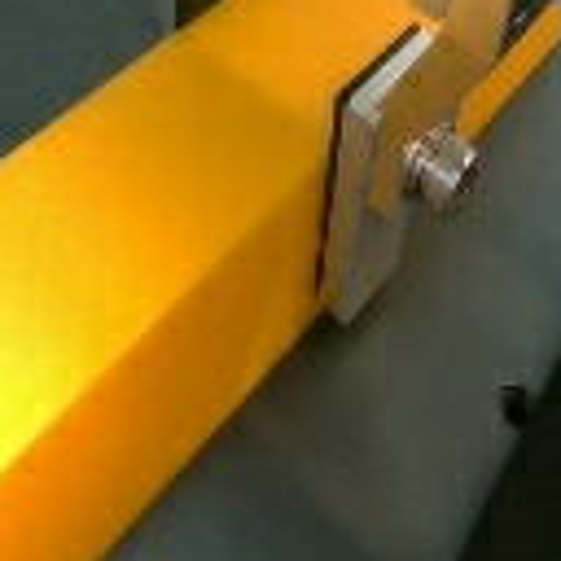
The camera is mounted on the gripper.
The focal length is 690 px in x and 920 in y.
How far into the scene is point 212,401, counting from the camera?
12.0 cm.

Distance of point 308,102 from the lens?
12.2 cm.

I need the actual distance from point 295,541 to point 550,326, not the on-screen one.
6.8 cm.

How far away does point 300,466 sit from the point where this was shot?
12.9 cm.

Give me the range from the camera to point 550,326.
15.1 cm.

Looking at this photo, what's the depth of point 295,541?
12.1 cm.

